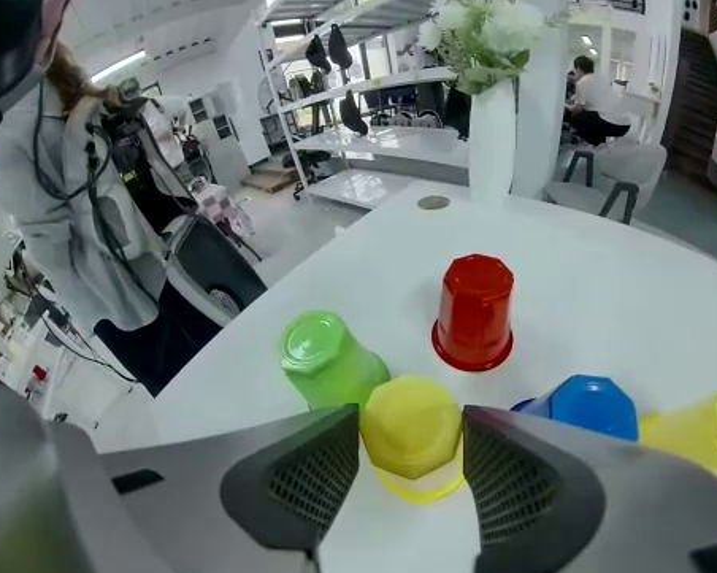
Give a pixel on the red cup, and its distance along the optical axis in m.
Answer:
(473, 310), 0.147 m

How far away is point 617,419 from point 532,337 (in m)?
0.128

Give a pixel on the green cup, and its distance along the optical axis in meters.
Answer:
(324, 357), 0.136 meters

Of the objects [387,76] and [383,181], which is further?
[383,181]

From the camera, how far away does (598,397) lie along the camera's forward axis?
7.0 cm

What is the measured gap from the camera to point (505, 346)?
17.4cm

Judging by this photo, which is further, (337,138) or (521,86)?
(337,138)

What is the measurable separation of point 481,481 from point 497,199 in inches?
15.47

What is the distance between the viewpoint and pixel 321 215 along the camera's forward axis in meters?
2.448

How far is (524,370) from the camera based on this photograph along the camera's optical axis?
0.530 ft

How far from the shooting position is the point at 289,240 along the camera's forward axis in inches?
88.10

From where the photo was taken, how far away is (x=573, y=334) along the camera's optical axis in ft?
0.540

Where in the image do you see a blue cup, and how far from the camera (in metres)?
[594, 410], 0.069 metres

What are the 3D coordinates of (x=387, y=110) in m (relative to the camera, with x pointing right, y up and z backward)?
(0.337, 2.715, -3.221)

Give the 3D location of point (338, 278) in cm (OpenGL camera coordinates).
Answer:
(-2.6, 1.0, -31.5)

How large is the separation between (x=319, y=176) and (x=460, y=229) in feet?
9.881

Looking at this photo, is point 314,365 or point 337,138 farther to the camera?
point 337,138

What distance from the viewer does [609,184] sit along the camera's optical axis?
822mm

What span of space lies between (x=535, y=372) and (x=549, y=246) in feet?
0.632

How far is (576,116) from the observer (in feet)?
5.133
